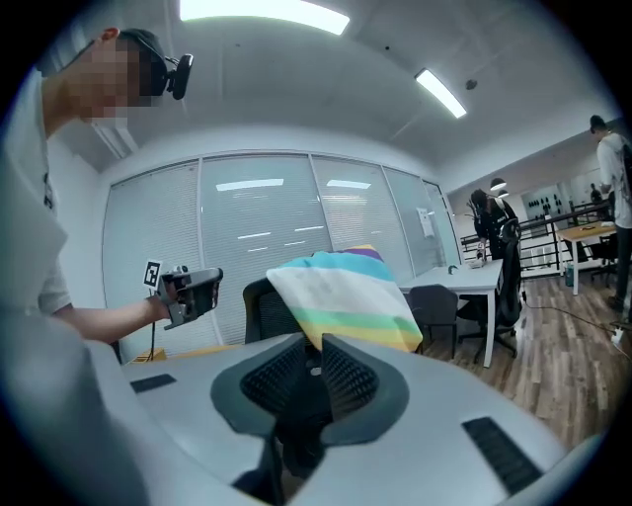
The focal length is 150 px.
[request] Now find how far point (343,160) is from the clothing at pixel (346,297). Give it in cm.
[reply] 186.2 cm.
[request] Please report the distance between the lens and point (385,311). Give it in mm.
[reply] 186 mm.
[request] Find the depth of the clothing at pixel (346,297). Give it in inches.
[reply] 7.8 in.
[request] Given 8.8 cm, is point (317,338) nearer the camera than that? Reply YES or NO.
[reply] NO.
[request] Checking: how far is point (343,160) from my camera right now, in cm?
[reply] 157.7 cm.
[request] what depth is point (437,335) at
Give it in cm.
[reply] 139.2 cm.
